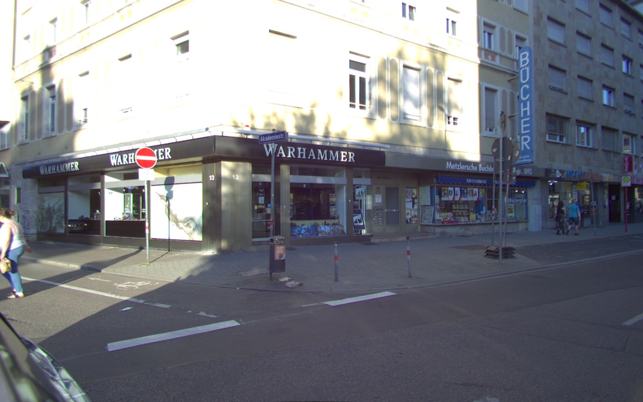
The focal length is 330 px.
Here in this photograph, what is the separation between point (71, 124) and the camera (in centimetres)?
1567

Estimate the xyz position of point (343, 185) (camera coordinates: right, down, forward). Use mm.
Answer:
(1030, -534, 12896)

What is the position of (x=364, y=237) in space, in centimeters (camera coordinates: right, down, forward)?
(190, 144, 1331)

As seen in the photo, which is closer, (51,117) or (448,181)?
(448,181)

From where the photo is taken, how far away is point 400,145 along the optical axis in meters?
14.3

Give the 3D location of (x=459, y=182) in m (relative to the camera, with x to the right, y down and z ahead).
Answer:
(6.73, -0.81, 15.74)

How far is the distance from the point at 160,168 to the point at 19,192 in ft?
40.5

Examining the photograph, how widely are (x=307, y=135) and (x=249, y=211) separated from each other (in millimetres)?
3443

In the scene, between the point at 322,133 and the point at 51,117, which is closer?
the point at 322,133

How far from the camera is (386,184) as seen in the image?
1508 centimetres

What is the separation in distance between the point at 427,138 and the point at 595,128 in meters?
16.6

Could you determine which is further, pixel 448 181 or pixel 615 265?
pixel 448 181

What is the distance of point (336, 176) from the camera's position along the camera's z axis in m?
13.5

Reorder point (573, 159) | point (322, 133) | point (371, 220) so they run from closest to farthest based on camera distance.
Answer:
point (322, 133), point (371, 220), point (573, 159)

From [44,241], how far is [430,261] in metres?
18.4

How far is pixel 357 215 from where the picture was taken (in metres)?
13.6

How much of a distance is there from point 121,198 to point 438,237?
14.3m

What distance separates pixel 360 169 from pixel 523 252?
6393 millimetres

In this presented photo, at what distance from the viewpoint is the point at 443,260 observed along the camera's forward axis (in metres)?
9.81

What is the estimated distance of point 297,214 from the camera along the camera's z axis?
46.6 feet

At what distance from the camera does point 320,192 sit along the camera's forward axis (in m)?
16.8

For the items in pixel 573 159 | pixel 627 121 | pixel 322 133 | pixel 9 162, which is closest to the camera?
pixel 322 133

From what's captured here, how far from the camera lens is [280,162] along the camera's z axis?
11551mm
